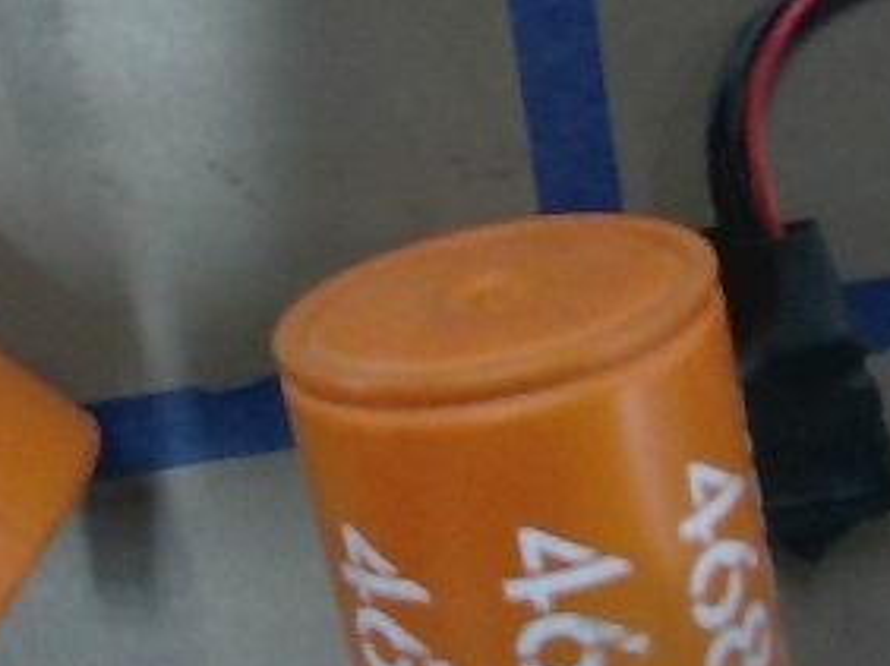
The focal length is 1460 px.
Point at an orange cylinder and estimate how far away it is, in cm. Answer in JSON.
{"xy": [512, 396], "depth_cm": 12.7}
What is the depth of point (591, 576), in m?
0.131
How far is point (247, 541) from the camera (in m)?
0.183
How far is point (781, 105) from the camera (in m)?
0.174
